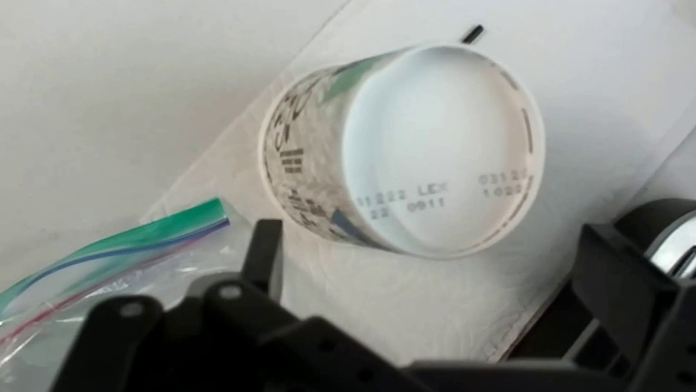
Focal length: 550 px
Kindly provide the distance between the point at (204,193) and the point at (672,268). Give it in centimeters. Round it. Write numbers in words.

twenty-three centimetres

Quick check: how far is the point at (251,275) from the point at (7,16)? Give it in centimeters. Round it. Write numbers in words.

nineteen centimetres

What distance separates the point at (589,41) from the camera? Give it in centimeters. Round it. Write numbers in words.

thirty centimetres

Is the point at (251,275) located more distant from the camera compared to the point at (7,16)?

nope

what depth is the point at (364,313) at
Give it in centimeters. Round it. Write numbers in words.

twenty-eight centimetres

